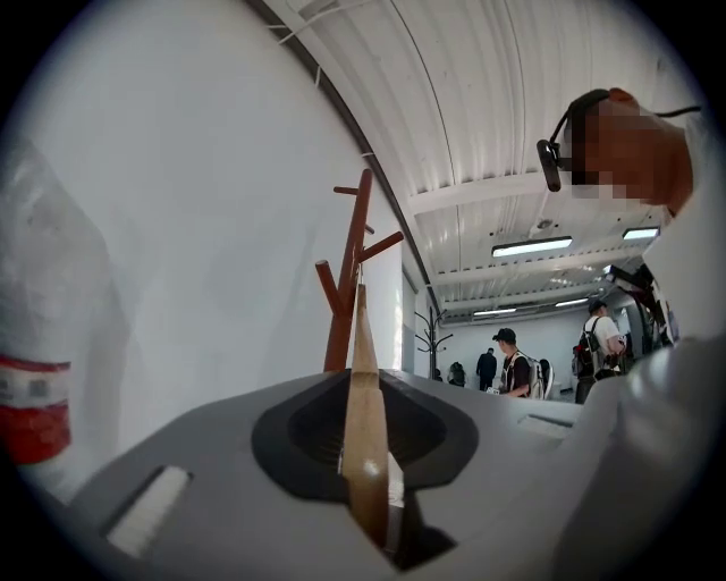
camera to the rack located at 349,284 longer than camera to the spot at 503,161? no
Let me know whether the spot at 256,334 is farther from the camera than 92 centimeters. no
